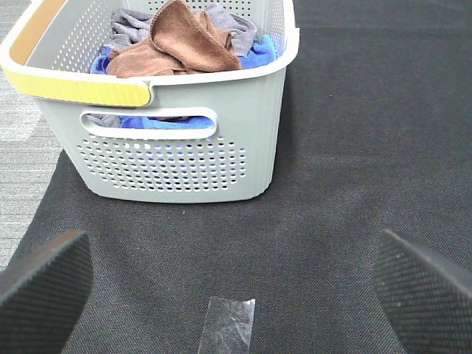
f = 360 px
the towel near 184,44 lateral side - left
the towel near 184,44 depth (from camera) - 43.5 cm
